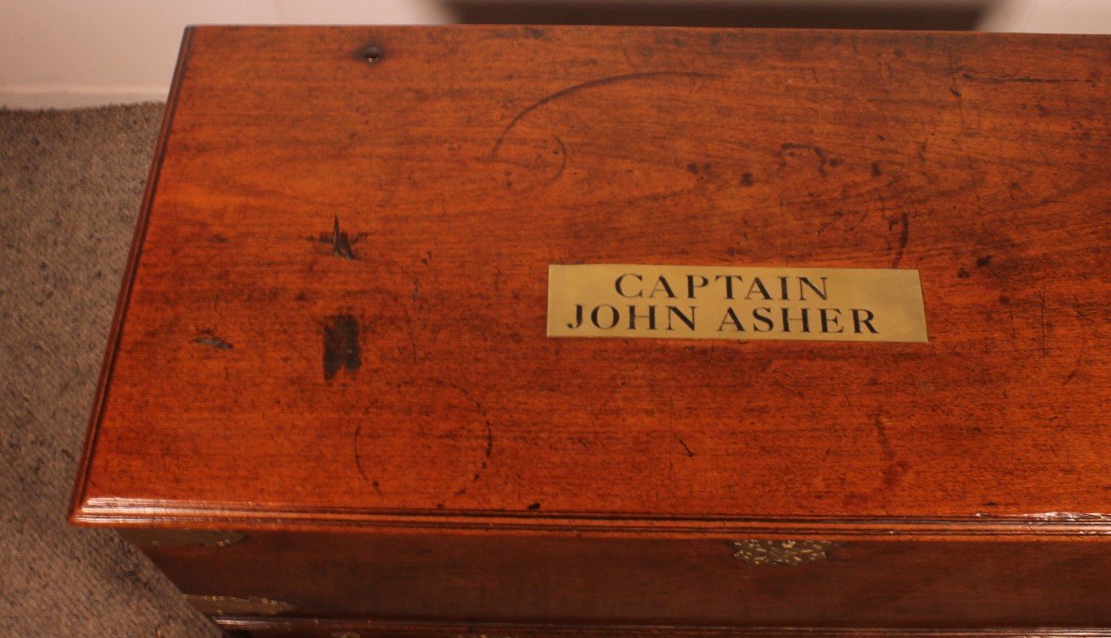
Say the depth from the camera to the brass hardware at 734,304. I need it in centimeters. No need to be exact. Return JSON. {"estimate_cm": 81}
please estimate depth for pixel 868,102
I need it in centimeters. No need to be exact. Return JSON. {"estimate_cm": 87}
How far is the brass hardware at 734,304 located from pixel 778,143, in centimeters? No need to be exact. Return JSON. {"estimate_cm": 13}
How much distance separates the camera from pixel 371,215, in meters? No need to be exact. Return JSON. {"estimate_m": 0.84}
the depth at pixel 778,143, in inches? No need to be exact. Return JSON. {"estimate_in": 34}
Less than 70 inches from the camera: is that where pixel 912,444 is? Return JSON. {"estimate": true}
